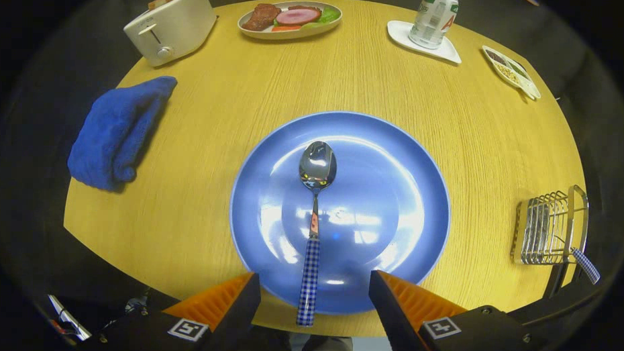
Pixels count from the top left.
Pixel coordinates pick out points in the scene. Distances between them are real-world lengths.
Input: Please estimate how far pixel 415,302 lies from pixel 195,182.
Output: about 10 in
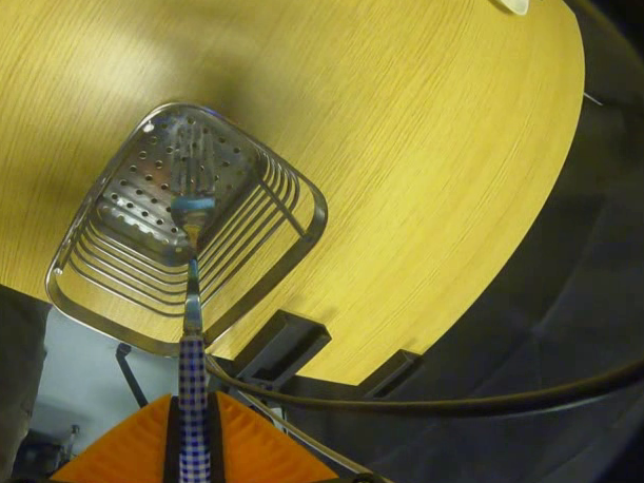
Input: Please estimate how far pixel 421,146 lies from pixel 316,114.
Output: about 3 in
